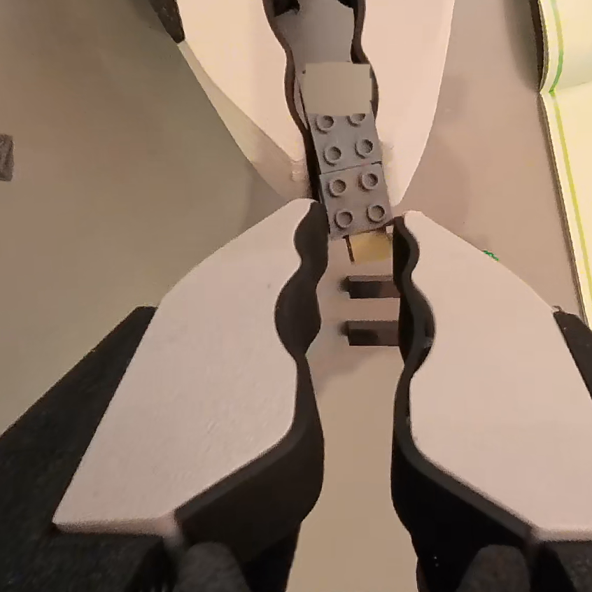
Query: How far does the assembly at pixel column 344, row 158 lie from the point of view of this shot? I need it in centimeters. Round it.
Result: Approx. 14 cm
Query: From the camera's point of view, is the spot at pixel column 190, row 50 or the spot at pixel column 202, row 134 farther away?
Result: The spot at pixel column 202, row 134
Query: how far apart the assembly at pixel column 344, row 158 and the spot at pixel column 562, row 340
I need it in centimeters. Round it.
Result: Approx. 7 cm
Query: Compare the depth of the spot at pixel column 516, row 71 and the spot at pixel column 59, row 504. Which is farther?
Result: The spot at pixel column 516, row 71
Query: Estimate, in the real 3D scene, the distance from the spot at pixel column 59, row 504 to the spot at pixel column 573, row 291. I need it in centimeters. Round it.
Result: Approx. 26 cm
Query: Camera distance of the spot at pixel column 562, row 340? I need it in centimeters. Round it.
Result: Approx. 8 cm
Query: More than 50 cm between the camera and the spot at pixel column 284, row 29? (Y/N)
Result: N
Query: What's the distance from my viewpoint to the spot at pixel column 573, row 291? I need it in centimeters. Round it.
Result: Approx. 27 cm
